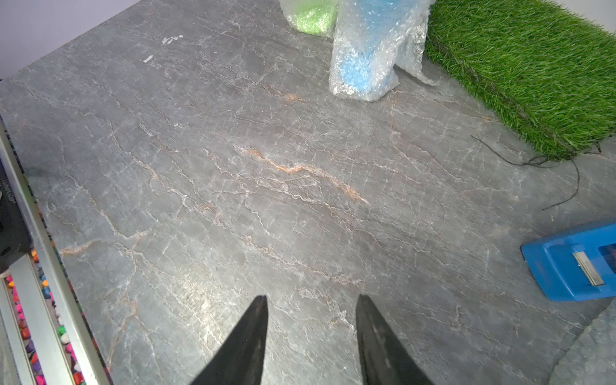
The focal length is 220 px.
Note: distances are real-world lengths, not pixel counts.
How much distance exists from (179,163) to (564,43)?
52.5 cm

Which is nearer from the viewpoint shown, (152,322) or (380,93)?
(152,322)

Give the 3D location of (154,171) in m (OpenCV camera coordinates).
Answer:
(-0.211, -0.020, 0.292)

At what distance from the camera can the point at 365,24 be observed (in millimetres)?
241

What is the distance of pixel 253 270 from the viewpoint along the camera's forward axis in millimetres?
237

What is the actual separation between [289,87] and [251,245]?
0.742ft

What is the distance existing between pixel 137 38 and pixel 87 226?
1.098ft

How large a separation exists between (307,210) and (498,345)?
21.9 cm

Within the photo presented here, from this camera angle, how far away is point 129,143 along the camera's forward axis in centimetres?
31.1

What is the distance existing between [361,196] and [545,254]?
0.584 feet

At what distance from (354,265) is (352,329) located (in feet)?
0.18

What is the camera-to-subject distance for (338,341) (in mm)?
209

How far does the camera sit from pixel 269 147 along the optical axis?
0.30m

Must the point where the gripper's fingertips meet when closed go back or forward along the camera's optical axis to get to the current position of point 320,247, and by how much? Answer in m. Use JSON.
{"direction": "forward", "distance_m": 0.148}

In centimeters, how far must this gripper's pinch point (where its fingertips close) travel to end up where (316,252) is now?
14.7

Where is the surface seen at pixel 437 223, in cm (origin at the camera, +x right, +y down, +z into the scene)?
(14.5, 3.8, 24.6)

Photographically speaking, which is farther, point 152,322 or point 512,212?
point 512,212

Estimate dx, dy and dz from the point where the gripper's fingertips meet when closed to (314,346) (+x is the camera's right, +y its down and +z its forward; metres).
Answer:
(0.004, 0.092, 0.113)

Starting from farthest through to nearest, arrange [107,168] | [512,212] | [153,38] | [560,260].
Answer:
[153,38]
[107,168]
[512,212]
[560,260]

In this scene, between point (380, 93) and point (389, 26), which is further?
point (380, 93)

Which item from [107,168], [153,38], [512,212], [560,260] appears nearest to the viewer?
[560,260]

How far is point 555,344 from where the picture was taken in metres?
0.20

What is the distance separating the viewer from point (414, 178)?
0.27m

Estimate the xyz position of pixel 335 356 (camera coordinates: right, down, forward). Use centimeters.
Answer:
(2.4, 15.0, 20.5)

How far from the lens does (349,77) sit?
30.0cm

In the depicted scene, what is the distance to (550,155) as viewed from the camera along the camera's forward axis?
25.9 centimetres

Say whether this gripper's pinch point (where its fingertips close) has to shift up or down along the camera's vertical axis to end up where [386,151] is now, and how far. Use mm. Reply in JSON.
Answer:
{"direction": "up", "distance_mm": 95}
